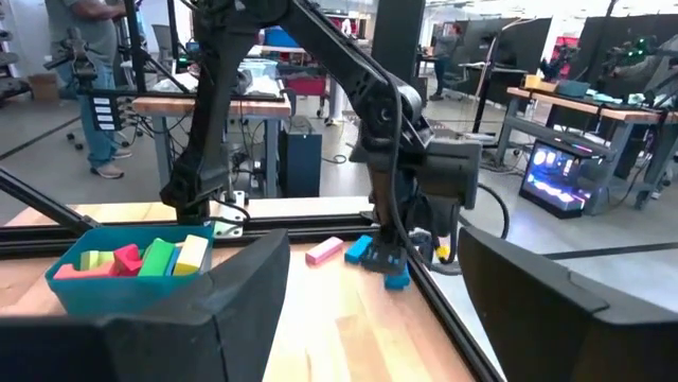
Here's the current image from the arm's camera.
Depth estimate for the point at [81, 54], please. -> 1542 mm, roughly.
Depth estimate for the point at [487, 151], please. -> 3955 mm, roughly.
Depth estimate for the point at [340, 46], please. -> 393 mm, roughly.
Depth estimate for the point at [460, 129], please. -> 4308 mm, roughly.
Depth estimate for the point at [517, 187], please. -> 3189 mm, roughly.
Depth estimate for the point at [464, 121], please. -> 4565 mm, roughly.
